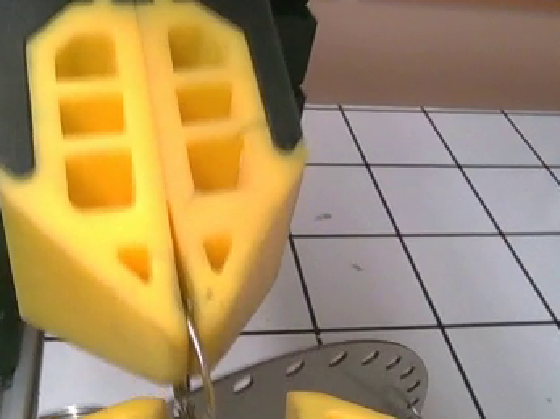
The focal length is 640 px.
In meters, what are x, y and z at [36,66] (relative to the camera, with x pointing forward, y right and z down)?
(0.100, -0.040, -0.023)

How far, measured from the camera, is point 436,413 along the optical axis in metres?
0.449

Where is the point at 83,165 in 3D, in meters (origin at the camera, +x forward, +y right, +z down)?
(0.096, -0.030, -0.007)

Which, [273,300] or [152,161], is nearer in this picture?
[152,161]

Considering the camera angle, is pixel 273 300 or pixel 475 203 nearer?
pixel 273 300

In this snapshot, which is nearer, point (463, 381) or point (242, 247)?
point (242, 247)

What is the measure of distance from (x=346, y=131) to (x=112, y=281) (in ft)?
2.022

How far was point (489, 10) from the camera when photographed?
2.513 feet

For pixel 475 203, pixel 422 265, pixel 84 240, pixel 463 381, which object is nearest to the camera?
pixel 84 240

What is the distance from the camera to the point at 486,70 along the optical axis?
0.818 m

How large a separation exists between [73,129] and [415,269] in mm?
476

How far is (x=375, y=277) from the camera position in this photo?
53.5 cm

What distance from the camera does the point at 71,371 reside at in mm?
419

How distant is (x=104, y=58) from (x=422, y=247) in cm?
49.4

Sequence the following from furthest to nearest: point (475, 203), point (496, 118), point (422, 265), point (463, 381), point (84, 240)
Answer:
point (496, 118) → point (475, 203) → point (422, 265) → point (463, 381) → point (84, 240)

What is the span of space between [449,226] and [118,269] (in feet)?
1.776

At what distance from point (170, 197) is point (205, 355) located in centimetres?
2.4

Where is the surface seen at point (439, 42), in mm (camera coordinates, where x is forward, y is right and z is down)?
(780, 190, -200)

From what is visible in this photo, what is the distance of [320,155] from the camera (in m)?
0.650

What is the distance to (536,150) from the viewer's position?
725 mm

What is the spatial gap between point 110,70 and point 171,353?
0.050m

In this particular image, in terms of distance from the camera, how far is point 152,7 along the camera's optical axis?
0.111 metres

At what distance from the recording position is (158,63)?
4.19 inches
